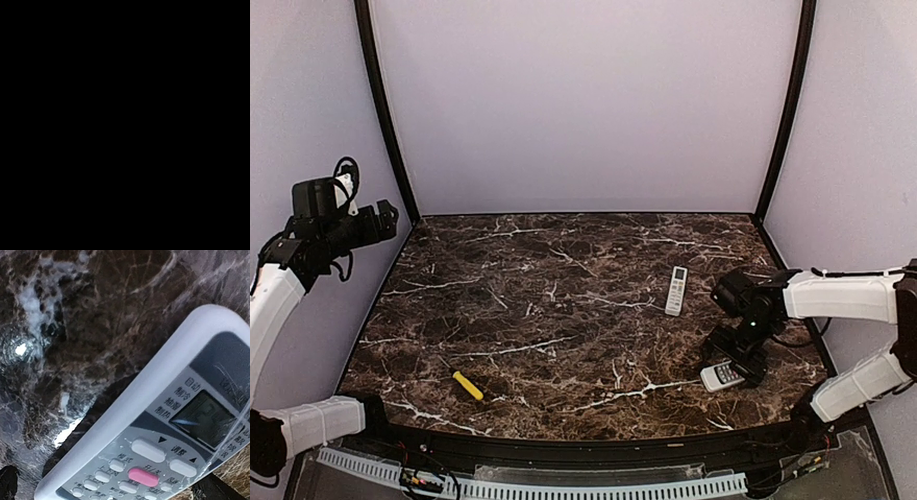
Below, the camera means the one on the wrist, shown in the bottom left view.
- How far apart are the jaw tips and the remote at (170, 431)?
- 1.9 in away.
